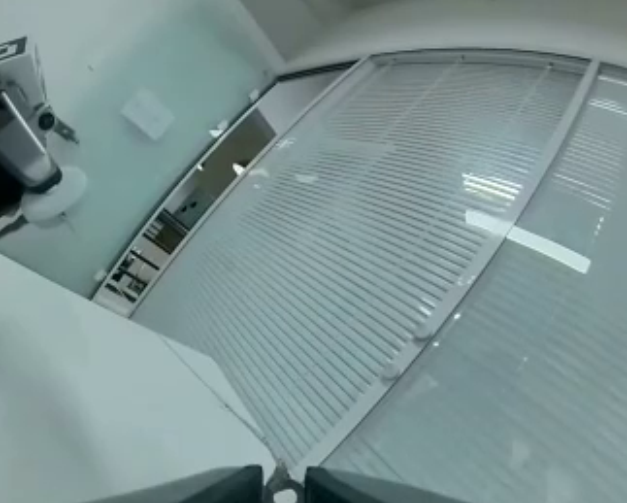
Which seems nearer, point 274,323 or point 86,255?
point 274,323

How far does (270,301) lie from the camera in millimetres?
780

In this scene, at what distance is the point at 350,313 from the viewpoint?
651mm

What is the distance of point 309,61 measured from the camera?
1.894 metres

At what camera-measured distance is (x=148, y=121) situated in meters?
1.657

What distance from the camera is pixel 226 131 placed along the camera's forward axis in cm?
197.1

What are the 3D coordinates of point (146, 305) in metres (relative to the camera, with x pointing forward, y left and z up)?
(1.090, 0.691, -0.200)

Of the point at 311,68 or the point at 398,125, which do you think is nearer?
the point at 398,125

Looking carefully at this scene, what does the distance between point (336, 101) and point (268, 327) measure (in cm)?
110.6

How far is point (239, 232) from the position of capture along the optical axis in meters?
1.053

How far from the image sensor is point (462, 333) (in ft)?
1.648

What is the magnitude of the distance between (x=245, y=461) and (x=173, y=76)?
208.4 cm

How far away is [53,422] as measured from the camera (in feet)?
0.611

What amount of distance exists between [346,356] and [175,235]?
1.944 m

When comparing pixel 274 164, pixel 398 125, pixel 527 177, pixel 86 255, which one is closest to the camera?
pixel 527 177

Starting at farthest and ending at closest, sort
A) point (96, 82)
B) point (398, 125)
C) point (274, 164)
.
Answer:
point (96, 82) > point (274, 164) > point (398, 125)

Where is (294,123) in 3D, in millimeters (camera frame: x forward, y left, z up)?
(1354, 82, 591)

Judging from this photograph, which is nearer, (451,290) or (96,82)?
(451,290)

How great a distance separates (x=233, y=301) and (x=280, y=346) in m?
0.250

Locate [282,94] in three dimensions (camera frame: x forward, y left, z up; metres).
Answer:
(2.129, 0.209, 1.164)

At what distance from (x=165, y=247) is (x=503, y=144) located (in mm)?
2131

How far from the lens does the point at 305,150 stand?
3.901ft

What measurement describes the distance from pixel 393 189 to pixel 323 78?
1.310m
